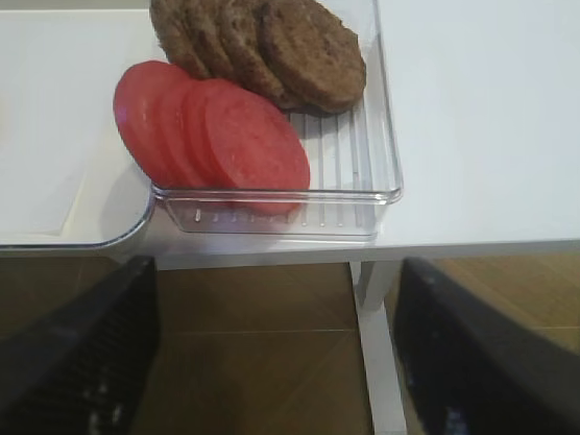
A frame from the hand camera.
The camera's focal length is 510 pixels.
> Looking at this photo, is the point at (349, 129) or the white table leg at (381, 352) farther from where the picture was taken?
The white table leg at (381, 352) is further away.
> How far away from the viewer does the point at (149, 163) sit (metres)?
The point at (149, 163) sits about 0.256 metres away.
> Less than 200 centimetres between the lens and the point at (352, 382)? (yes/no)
yes
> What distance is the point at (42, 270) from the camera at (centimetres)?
116.7 centimetres from the camera.
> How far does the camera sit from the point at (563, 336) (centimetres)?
That's 107.2 centimetres.
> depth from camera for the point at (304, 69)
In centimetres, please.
31.4 centimetres.
